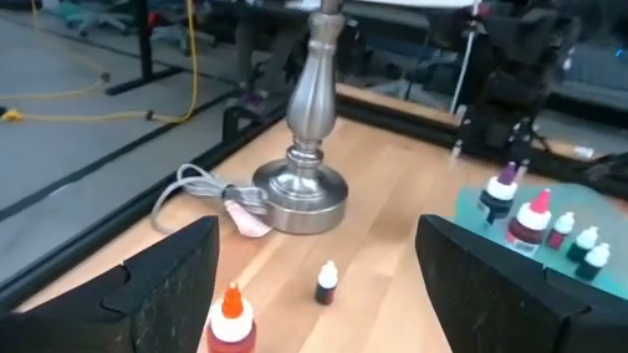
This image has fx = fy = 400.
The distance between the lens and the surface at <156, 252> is 3.0 in.
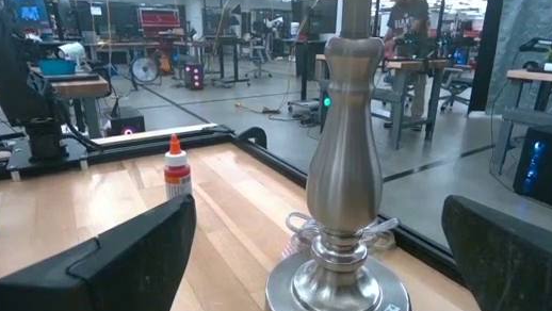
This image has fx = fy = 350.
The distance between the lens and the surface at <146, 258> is 3.1 in.
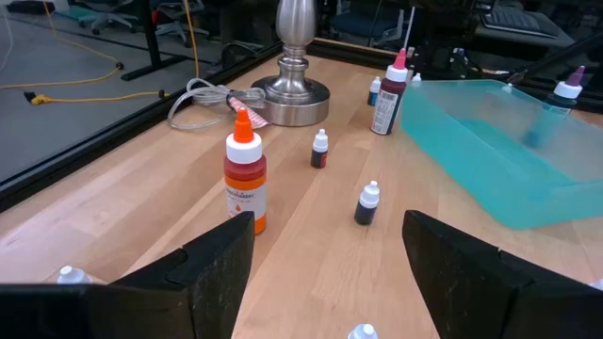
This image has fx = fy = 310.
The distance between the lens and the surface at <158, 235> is 10.8 in.
